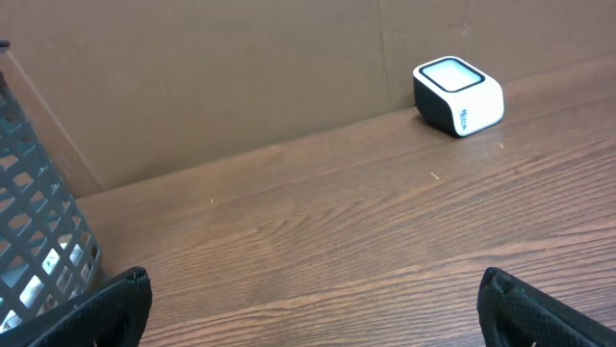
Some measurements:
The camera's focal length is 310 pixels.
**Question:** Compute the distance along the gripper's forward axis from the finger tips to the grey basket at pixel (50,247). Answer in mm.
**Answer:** 161 mm

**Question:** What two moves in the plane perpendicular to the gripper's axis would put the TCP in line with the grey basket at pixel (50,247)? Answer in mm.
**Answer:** left: 246 mm and down: 119 mm

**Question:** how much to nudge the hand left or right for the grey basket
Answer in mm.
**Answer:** left: 246 mm

